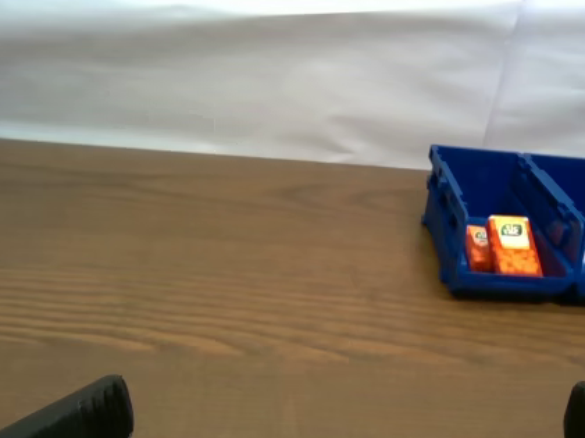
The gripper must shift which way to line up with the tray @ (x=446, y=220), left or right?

right

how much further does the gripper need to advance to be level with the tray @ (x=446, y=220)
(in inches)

Around 11.9 inches to go.

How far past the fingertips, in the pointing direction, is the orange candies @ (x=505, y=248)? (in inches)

Approximately 11.0 inches.

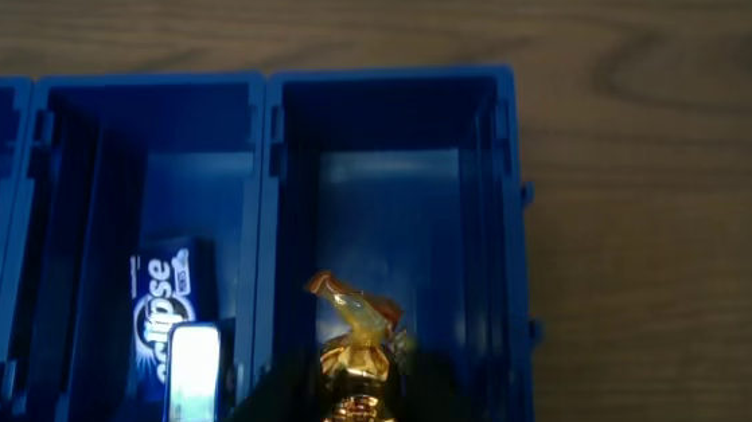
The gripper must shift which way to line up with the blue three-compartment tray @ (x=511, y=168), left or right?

right

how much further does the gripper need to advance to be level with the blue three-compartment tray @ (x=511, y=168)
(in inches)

Around 3.4 inches to go.

